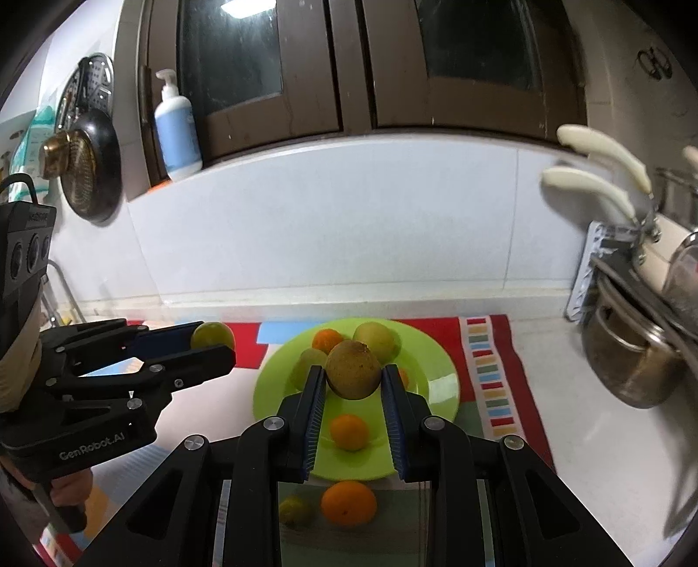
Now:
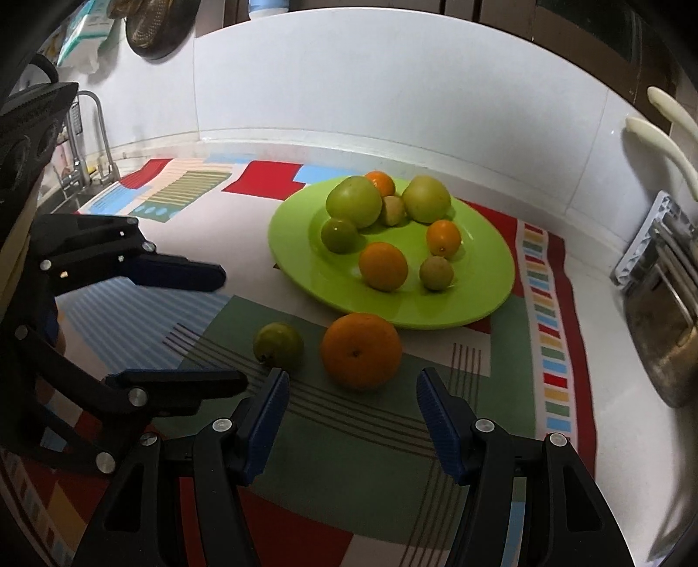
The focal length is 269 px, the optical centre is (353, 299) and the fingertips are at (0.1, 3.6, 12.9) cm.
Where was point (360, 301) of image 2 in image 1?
[340, 466]
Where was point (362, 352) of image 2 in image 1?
[348, 511]
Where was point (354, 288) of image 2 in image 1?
[333, 458]
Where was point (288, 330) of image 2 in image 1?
[297, 501]
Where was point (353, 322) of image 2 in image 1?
[337, 492]
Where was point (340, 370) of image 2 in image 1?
[338, 521]
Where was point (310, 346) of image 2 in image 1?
[315, 502]
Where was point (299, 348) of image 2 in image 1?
[308, 510]
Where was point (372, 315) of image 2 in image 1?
[349, 481]
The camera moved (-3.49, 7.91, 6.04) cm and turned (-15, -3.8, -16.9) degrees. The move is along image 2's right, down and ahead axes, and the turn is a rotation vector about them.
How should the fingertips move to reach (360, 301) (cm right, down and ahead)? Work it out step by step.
In image 1: (340, 466)
Lens distortion: too large to triangulate
Estimated depth ~ 17.1 cm
Right of the camera = (x - centre x) * depth / focal length = (360 - 353) * 17.1 / 269 = 0.4 cm
Down from the camera = (y - centre y) * depth / focal length = (301 - 299) * 17.1 / 269 = 0.1 cm
Offset = (right, down, depth) - fingertips = (0.4, 0.1, 17.1) - (0.1, 3.6, 12.9) = (0.3, -3.5, 4.2) cm
Is that point where the fingertips would close? no
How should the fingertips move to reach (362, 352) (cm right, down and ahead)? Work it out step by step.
In image 1: (348, 511)
Lens distortion: too large to triangulate
Estimated depth ~ 12.7 cm
Right of the camera = (x - centre x) * depth / focal length = (362 - 353) * 12.7 / 269 = 0.4 cm
Down from the camera = (y - centre y) * depth / focal length = (352 - 299) * 12.7 / 269 = 2.5 cm
Offset = (right, down, depth) - fingertips = (0.4, 2.5, 12.7) - (0.1, 3.6, 12.9) = (0.3, -1.1, -0.2) cm
Is that point where the fingertips would close? maybe
